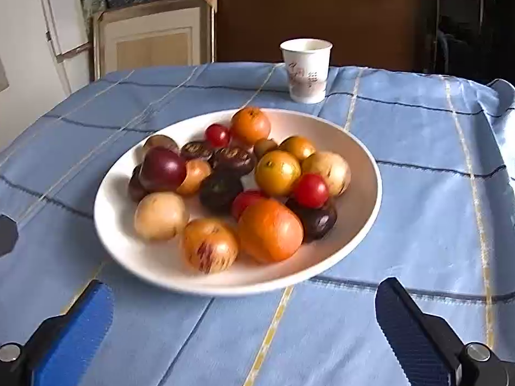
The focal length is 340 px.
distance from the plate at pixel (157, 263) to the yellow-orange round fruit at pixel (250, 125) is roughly 181 mm
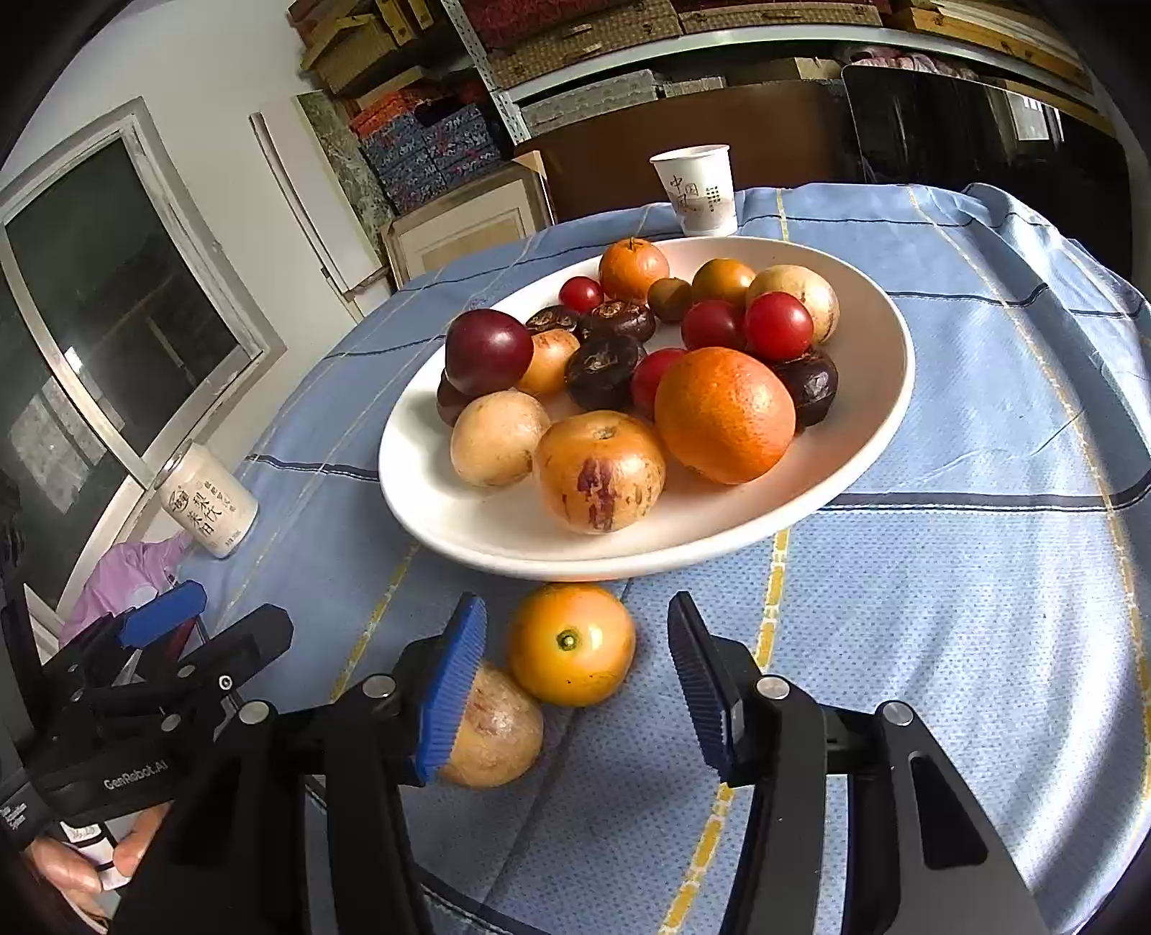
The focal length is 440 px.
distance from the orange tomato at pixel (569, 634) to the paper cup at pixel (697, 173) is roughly 371 mm
